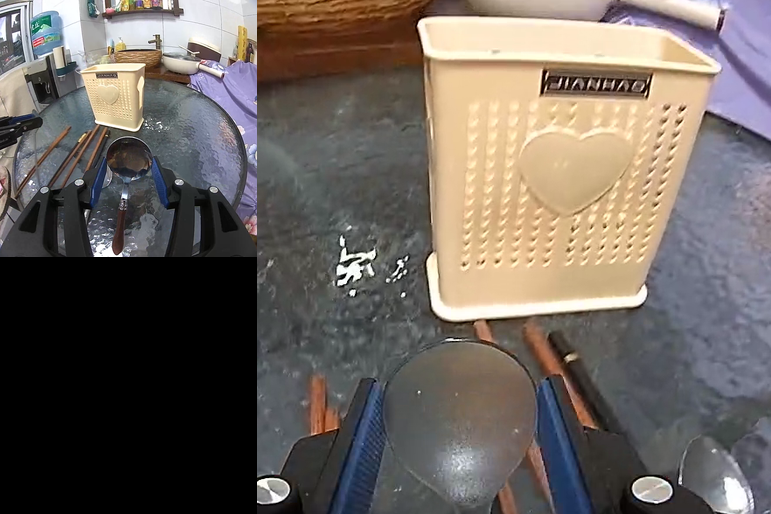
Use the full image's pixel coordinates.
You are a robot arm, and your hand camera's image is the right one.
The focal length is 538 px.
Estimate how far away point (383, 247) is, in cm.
36.0
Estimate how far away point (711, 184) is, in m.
0.452
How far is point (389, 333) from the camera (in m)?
0.297
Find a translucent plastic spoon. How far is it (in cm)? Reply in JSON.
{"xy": [465, 433], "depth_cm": 12.7}
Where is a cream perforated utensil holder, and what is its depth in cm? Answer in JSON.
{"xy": [557, 180], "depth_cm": 25.4}
